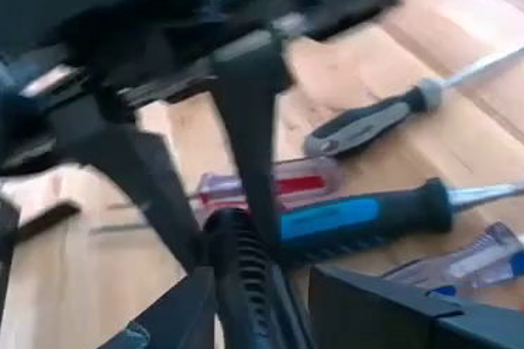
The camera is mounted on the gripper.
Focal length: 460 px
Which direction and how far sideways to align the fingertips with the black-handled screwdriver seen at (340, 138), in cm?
Measured sideways from the fingers, the position of the black-handled screwdriver seen at (340, 138) is 6.8 centimetres right.
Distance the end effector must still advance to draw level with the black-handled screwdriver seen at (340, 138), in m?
Along where the gripper points, the separation between its tips and the black-handled screwdriver seen at (340, 138) is 0.224 metres.
